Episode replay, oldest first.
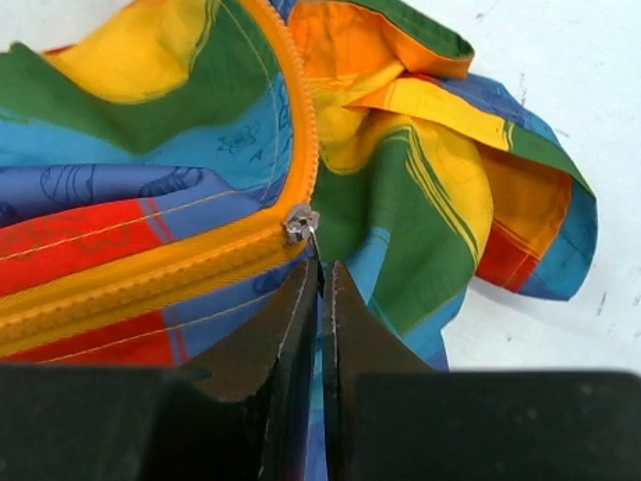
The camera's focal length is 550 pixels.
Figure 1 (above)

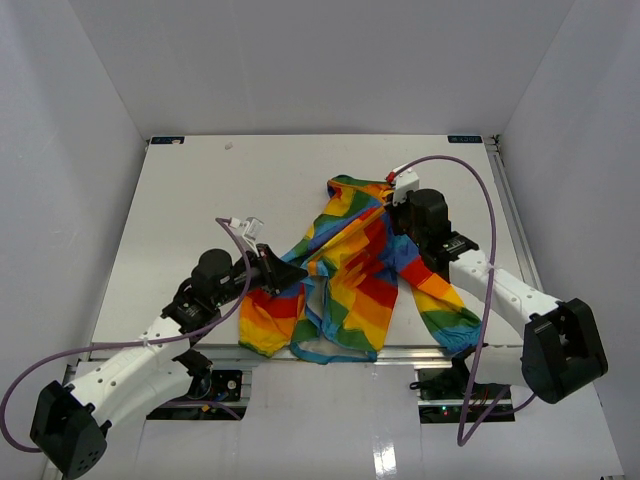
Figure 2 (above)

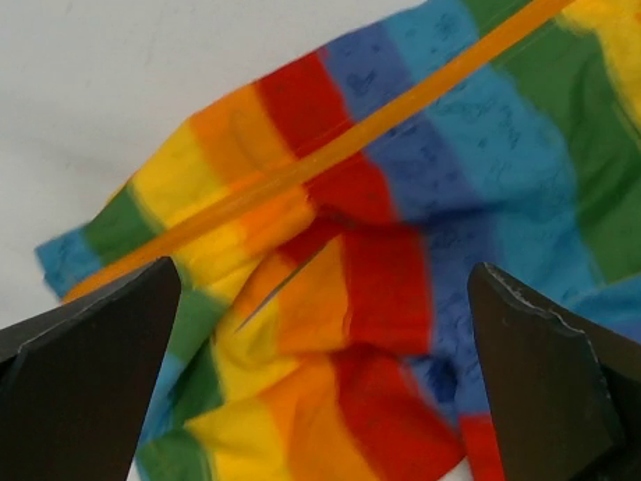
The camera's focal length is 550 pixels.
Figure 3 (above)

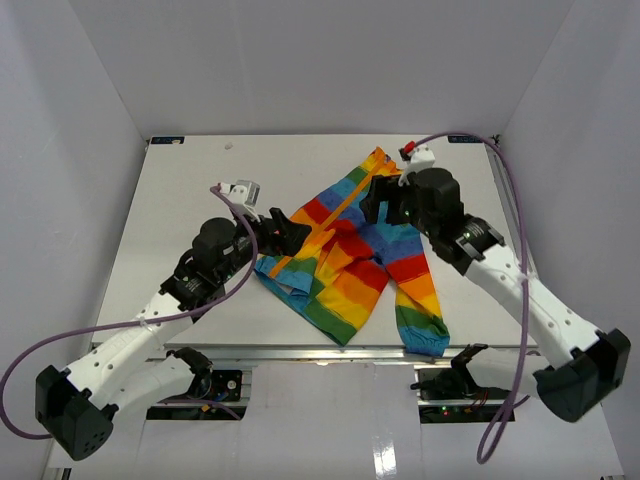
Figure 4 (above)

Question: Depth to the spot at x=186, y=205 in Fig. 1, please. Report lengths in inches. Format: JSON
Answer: {"answer_in": 8.3}

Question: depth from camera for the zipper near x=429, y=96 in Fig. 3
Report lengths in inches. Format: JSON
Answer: {"answer_in": 14.8}

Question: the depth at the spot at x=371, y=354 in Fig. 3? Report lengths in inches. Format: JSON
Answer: {"answer_in": 14.7}

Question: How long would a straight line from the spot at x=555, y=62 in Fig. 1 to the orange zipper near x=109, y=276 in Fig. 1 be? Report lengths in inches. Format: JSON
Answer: {"answer_in": 12.7}

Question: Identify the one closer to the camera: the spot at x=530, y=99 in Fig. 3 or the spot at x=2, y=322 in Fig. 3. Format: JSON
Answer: {"answer": "spot at x=530, y=99 in Fig. 3"}

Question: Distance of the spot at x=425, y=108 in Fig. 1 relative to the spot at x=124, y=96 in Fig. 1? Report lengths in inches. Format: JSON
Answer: {"answer_in": 6.0}

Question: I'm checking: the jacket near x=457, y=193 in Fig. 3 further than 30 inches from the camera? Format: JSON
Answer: {"answer": false}

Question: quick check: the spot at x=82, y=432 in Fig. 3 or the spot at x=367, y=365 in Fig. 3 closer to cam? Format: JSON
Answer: {"answer": "spot at x=82, y=432 in Fig. 3"}

